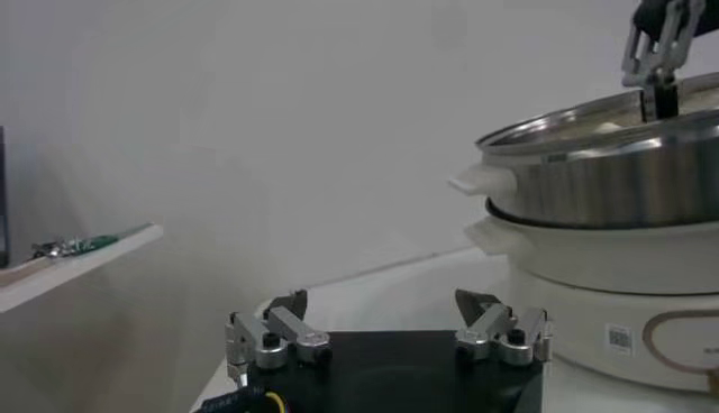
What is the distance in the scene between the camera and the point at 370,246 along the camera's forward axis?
737 millimetres

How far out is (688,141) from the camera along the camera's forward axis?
0.234 m

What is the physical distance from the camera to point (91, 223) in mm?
780

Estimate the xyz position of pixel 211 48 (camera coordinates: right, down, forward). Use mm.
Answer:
(-272, -301, 678)

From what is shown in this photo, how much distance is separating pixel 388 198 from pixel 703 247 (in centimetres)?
49.8

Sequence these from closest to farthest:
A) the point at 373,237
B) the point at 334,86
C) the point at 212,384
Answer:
the point at 212,384
the point at 334,86
the point at 373,237

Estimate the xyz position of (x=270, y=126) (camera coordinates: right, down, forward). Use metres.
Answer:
(-0.169, -0.163, 0.701)

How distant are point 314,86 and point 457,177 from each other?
1.299 ft

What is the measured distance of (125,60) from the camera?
69.6 centimetres

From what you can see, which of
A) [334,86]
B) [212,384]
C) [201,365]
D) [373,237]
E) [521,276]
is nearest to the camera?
[521,276]

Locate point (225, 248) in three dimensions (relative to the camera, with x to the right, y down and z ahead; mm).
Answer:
(-278, 74, 766)

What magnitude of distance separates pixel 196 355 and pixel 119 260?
0.267 m

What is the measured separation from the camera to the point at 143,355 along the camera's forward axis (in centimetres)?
84.6

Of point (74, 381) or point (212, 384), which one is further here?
point (74, 381)

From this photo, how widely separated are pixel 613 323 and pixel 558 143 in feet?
0.504

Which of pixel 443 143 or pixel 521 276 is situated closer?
pixel 521 276

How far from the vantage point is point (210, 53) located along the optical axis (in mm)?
680

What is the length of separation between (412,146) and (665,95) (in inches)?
17.25

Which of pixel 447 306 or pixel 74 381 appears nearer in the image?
pixel 447 306

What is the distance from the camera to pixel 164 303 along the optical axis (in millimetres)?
809

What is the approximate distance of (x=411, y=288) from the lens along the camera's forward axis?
0.624 metres

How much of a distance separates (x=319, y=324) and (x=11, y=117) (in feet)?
2.477

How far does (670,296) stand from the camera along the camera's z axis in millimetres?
272
